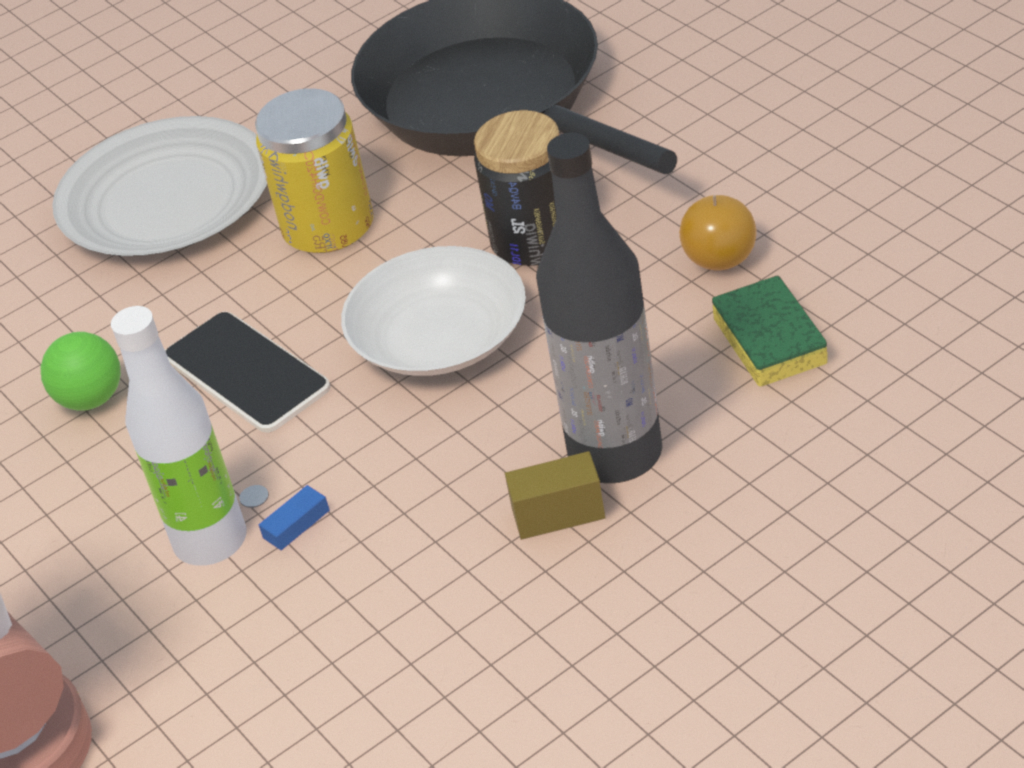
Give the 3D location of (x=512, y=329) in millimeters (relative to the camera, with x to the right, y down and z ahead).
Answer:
(0, -45, 1711)

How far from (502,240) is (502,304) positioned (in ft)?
0.222

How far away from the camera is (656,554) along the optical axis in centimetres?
155.6

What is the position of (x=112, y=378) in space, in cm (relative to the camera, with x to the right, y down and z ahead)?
(-33.5, -0.5, 173.9)

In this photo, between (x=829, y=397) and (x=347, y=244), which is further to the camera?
(x=347, y=244)

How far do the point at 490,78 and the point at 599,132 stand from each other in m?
0.218

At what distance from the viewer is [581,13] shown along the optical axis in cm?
201.7

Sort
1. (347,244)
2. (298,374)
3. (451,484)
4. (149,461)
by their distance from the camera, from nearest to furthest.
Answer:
(149,461)
(451,484)
(298,374)
(347,244)

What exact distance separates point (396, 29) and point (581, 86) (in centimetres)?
22.1

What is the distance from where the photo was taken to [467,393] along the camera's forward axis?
5.624 ft

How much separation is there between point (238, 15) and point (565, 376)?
811 millimetres

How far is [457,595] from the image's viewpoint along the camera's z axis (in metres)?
1.555

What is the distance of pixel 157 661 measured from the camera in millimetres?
1550

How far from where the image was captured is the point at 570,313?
1.499 metres

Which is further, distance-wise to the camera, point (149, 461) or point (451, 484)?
point (451, 484)

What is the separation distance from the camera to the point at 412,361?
1.746 meters

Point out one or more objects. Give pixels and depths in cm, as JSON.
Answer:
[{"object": "pan", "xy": [486, 74], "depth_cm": 203.7}]

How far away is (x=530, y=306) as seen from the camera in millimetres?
1782
